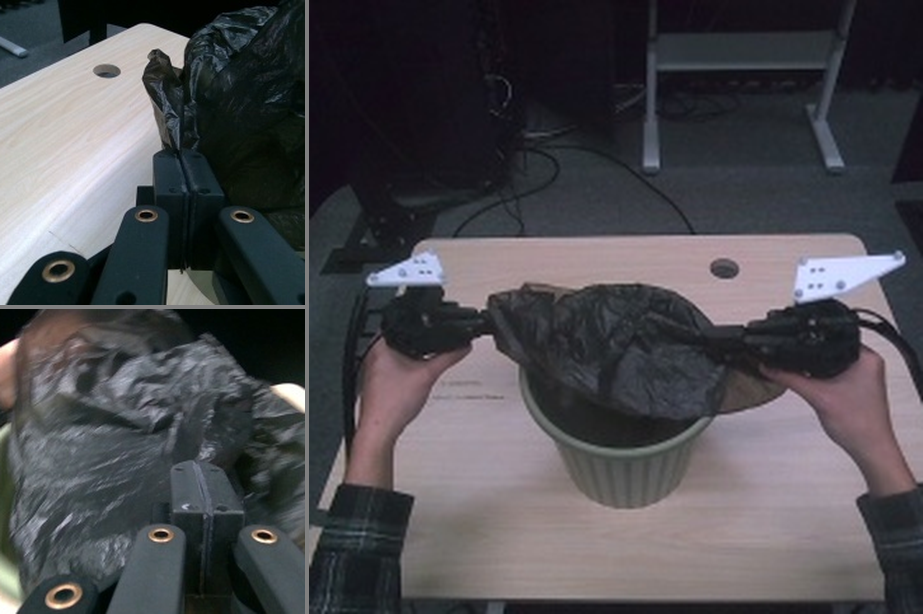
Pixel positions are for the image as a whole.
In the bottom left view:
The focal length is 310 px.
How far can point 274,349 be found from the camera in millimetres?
1220

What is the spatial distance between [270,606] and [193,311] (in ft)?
3.681

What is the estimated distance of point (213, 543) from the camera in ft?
0.262

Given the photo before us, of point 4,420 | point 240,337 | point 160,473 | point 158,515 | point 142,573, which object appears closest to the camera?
point 142,573

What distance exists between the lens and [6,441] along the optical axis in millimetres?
211

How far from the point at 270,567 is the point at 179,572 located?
19mm

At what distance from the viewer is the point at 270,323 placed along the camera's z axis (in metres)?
1.151

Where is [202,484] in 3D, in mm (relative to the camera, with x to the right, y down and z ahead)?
(15, 7, 94)

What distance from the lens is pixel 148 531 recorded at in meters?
0.073

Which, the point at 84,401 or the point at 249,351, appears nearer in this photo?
the point at 84,401

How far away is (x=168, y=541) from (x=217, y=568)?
0.82 inches

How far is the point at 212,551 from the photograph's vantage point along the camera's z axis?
0.080 meters

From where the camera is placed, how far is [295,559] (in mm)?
63

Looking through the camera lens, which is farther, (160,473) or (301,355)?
(301,355)

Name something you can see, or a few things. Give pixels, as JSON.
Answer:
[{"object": "film", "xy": [105, 435]}]

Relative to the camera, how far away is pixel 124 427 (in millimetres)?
175

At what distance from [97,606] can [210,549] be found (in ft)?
0.115

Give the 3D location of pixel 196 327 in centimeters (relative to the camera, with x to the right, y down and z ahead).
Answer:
(15.6, -47.1, 106.7)
